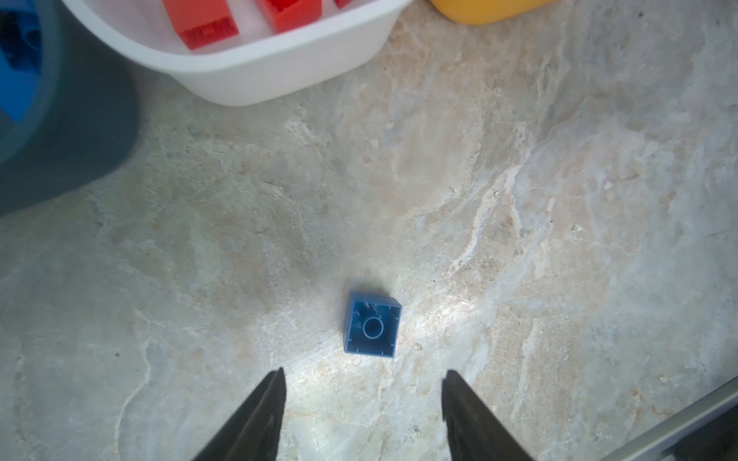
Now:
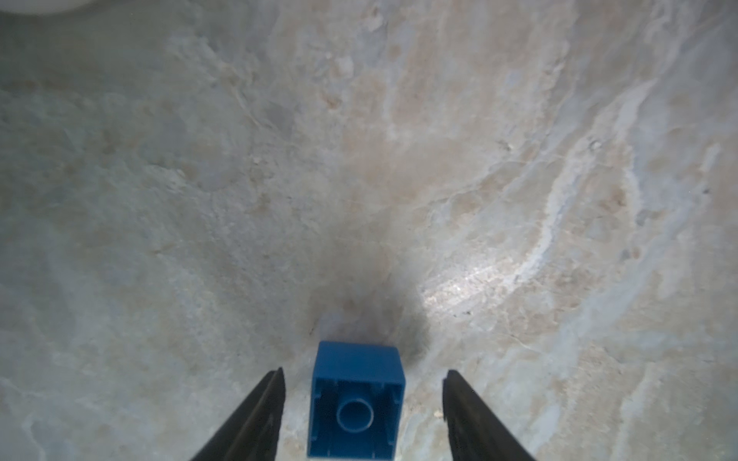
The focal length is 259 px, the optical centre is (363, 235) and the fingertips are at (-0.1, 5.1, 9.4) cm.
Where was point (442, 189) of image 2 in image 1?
[420, 209]
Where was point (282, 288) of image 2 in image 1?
[329, 259]
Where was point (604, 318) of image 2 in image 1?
[508, 289]
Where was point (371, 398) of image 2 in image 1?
[382, 318]
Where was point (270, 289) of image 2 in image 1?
[322, 259]
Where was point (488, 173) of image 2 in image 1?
[444, 203]
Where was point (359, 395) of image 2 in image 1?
[376, 315]
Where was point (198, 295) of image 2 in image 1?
[278, 260]
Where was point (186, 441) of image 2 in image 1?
[252, 362]
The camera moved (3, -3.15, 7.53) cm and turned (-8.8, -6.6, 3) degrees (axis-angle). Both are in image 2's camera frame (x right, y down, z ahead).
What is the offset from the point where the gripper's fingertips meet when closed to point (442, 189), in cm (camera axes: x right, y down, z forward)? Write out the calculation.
Match in image 1: (420, 209)
Lens distortion: small
Without the rotation = (420, 209) rotated by (8.8, 6.6, -3) degrees = (452, 162)
Parallax in y = 162 - 189 = -27 px
Pixels from centre = 162 - 235 = -73 px
Depth = (focal length · move down - pixels from centre · move ahead) / parallax = (259 · (-3.15) - (-73) · 7.53) / (-27) = (-815.85 - (-549.69)) / (-27) = -266.16 / (-27) = 9.9 cm
Right of the camera = (x - centre x) · depth / focal length = (442 - 363) · 9.9 / 259 = 3.0 cm
Down from the camera = (y - centre y) · depth / focal length = (189 - 235) · 9.9 / 259 = -1.8 cm
Offset = (right, down, depth) - fingertips = (3.0, -1.8, 9.9) - (-0.1, 5.1, 9.4) = (3.1, -6.9, 0.5) cm
Between the fingers? no
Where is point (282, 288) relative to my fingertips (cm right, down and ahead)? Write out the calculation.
Match in image 1: (329, 259)
Lens distortion: small
Without the rotation = (329, 259) rotated by (8.8, 6.6, -3) degrees = (359, 220)
Parallax in x = 359 - 282 = 77 px
Pixels from centre = 359 - 363 = -4 px
Depth = (focal length · move right - pixels from centre · move ahead) / parallax = (259 · 3 - (-4) · 7.53) / 77 = (777 - (-30.12)) / 77 = 807.12 / 77 = 10.5 cm
Right of the camera = (x - centre x) · depth / focal length = (282 - 363) · 10.5 / 259 = -3.3 cm
Down from the camera = (y - centre y) · depth / focal length = (288 - 235) · 10.5 / 259 = 2.1 cm
Offset = (right, down, depth) - fingertips = (-3.3, 2.1, 10.5) - (-0.1, 5.1, 9.4) = (-3.2, -3.0, 1.1) cm
Between the fingers? no
